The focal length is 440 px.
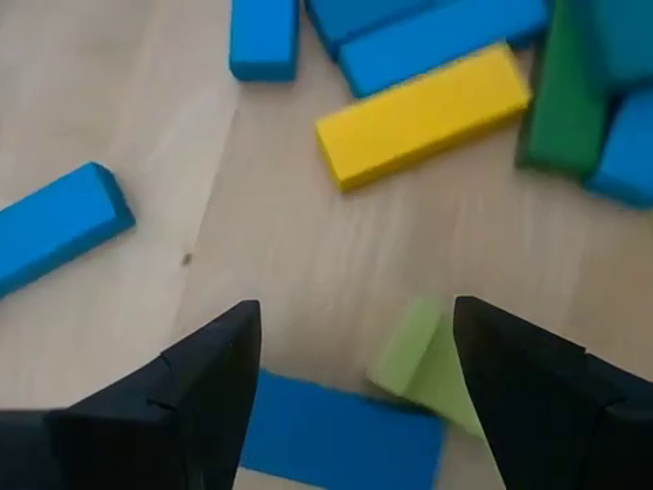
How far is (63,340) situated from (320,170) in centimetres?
11.5

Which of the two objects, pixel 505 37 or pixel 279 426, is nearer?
pixel 279 426

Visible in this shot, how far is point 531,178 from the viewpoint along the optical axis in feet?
0.55

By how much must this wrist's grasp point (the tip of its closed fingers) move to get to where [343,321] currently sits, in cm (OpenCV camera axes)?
(-0.1, 0.8, 5.0)

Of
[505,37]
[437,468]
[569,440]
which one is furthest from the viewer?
[505,37]

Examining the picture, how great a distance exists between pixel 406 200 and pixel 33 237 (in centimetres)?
13.5

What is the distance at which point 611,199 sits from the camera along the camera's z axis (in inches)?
6.47

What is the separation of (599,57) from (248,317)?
144 millimetres

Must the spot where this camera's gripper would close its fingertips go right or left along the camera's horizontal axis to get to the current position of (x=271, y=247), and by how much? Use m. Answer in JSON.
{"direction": "left", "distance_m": 0.028}

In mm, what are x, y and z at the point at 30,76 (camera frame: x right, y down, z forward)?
(-122, -69, 176)

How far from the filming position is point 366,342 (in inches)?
6.26

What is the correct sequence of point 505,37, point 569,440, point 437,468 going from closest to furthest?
1. point 569,440
2. point 437,468
3. point 505,37

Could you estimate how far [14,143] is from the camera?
0.17m

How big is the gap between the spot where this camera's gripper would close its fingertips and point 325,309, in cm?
5.2

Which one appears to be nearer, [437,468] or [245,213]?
[437,468]

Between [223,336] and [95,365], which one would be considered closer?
[223,336]

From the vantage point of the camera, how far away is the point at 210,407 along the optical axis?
0.225ft

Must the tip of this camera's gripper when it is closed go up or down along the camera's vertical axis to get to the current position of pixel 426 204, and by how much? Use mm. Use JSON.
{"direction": "up", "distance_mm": 35}

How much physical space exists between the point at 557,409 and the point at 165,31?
18.8cm

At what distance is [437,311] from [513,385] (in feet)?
0.25

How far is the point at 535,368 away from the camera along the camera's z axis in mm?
74

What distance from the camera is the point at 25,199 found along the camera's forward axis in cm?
15.4

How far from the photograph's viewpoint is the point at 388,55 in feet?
0.53

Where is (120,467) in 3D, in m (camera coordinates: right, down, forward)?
(-0.021, 0.023, 0.044)

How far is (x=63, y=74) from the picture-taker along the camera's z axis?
0.18 m

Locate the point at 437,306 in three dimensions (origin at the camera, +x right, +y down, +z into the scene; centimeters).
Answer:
(4.0, 2.2, 16.0)

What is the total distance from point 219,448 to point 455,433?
10.7 cm
